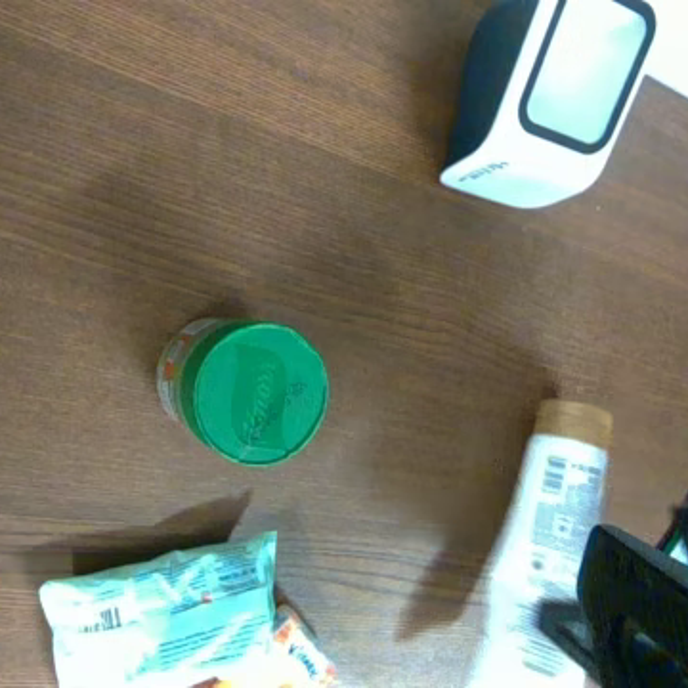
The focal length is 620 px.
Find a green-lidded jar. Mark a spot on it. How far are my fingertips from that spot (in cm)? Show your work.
Where the fingertips would meet: pixel (273, 565), depth: about 9.5 cm
Green-lidded jar: pixel (241, 365), depth: about 27.7 cm
Ahead = object depth - fingertip depth = 27.7 - 9.5 = 18.2 cm
Right of the fingertips: about -1.6 cm
Down from the fingertips: about -2.5 cm
Total distance = sqrt(ahead^2 + right^2 + down^2) = sqrt(18.2^2 + (-1.6)^2 + (-2.5)^2) = 18.4 cm
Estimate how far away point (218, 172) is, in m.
0.351
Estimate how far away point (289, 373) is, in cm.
28.6
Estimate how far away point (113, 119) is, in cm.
32.7
